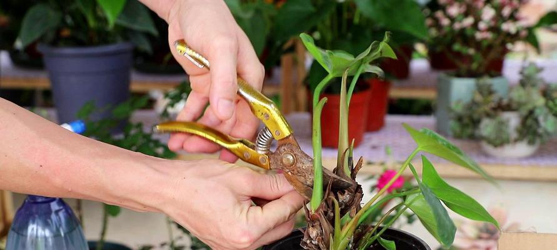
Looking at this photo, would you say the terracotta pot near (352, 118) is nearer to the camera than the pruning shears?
no
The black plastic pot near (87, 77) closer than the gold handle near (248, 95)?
no
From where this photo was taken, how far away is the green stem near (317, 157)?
941 millimetres
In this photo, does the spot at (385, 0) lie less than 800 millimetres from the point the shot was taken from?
no
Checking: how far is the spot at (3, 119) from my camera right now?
980 millimetres
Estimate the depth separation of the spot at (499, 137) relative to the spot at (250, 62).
400 millimetres
